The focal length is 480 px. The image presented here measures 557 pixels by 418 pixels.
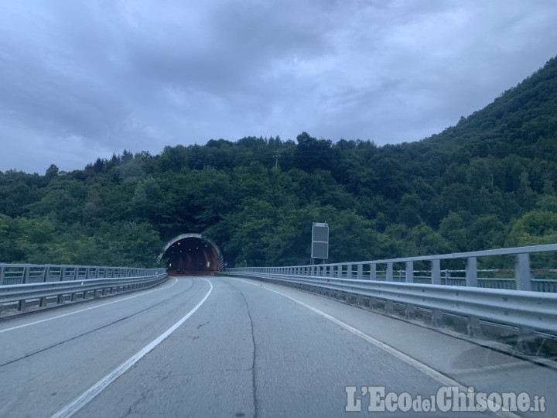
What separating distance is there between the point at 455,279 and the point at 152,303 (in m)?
10.6

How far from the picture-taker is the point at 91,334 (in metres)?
9.55

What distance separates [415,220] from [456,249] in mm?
21328

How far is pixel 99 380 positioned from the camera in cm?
586

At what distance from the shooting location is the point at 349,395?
199 inches

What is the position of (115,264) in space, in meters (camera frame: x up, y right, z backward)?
(-5.31, -15.64, -45.66)

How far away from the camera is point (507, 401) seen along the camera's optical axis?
4.79 meters

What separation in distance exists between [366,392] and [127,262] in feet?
168

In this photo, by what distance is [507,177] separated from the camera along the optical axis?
53.8 metres

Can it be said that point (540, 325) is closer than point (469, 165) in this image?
Yes

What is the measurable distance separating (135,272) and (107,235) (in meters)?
30.7

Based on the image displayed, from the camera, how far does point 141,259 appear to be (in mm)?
66000

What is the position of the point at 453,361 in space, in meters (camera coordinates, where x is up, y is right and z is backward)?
(-2.10, 2.42, -6.56)

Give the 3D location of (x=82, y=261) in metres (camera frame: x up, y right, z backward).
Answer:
(-4.13, -15.53, -37.62)

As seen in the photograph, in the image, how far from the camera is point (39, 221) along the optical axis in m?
41.9

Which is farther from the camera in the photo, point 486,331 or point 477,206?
point 477,206

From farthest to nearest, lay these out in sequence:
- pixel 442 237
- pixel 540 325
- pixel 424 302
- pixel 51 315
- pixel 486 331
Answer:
pixel 442 237 > pixel 51 315 > pixel 424 302 > pixel 486 331 > pixel 540 325

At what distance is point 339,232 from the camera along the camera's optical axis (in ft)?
176

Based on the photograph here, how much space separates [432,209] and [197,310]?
55812mm

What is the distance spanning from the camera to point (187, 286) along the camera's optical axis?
1248 inches

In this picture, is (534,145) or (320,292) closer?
(320,292)

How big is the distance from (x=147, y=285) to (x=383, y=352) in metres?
28.8

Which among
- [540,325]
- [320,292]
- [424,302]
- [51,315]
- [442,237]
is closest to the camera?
[540,325]
